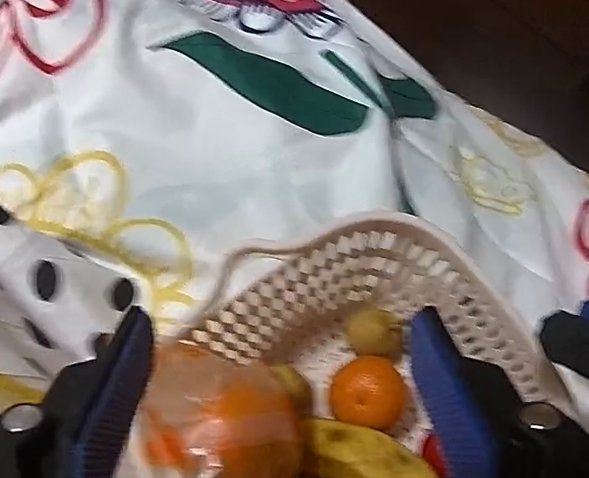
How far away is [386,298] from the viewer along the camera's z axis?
10.38 inches

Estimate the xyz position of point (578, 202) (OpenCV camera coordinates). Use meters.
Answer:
(0.228, -0.024, 0.367)

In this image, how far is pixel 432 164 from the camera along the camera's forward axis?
0.338m

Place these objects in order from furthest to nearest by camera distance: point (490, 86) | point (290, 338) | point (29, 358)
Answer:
point (490, 86) → point (290, 338) → point (29, 358)

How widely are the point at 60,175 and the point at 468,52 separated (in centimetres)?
159.3

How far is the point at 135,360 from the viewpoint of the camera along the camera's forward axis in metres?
0.102

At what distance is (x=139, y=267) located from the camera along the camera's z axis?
27.2 cm

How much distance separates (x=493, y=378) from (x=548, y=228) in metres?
0.290

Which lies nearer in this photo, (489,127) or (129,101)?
(129,101)

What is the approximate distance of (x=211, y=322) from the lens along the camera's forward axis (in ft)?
0.672

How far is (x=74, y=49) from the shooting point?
0.310m

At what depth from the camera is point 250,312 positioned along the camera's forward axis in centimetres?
22.0

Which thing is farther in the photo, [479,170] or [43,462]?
[479,170]

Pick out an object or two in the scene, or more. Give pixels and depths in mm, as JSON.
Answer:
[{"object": "flowered bedspread", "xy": [198, 124], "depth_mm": 311}, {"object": "white lattice basket", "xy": [484, 308], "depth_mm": 222}, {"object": "small yellow-green fruit", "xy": [371, 328], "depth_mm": 259}]

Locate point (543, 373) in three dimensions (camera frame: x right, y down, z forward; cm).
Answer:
(11.1, 6.2, 20.6)

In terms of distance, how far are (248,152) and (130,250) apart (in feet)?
0.306

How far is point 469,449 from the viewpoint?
0.083 meters

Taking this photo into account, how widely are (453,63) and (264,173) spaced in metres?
1.415
